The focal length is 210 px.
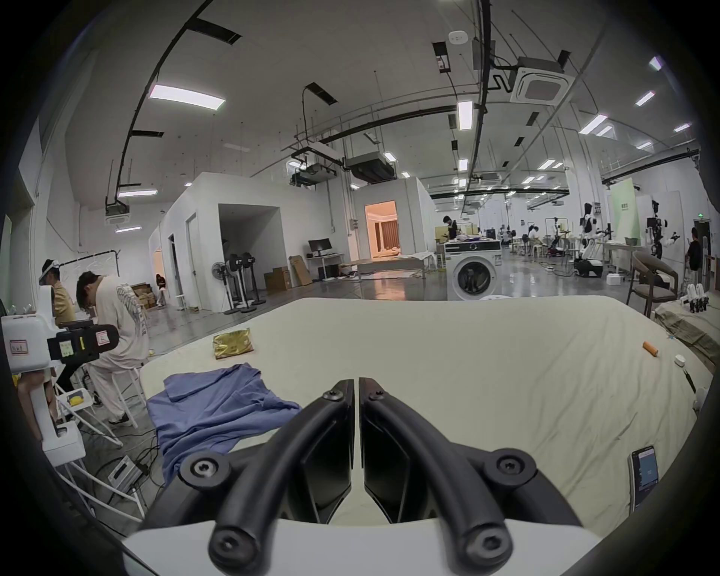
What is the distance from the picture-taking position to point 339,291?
182.28 inches

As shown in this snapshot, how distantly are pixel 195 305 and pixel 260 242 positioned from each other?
8.734ft

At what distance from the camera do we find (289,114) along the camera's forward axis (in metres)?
4.83

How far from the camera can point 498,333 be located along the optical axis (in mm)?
612

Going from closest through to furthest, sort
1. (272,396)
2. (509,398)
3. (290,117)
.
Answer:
(509,398)
(272,396)
(290,117)

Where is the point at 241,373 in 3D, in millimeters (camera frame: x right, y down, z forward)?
(-346, 247, 528)

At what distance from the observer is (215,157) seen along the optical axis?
568.6 cm

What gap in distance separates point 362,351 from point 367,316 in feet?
1.08

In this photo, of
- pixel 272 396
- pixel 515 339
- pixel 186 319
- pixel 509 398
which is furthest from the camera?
pixel 186 319

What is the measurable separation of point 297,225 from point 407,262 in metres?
4.83

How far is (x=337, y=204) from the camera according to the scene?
22.533 feet

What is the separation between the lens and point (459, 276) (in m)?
2.06

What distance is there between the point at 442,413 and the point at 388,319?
0.57 m

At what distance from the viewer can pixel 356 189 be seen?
23.462 feet

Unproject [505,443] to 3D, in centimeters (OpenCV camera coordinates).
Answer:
(24.0, 25.5, 23.5)

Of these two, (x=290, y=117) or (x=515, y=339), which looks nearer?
(x=515, y=339)

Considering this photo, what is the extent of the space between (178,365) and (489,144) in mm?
10981

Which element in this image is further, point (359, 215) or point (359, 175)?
point (359, 215)

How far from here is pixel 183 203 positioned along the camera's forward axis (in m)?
3.82

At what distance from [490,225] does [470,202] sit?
47.64 inches

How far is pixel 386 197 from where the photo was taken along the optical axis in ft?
22.47

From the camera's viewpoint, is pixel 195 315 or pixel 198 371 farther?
pixel 195 315

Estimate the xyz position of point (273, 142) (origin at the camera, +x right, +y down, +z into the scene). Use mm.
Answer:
(-3183, -5361, 6205)
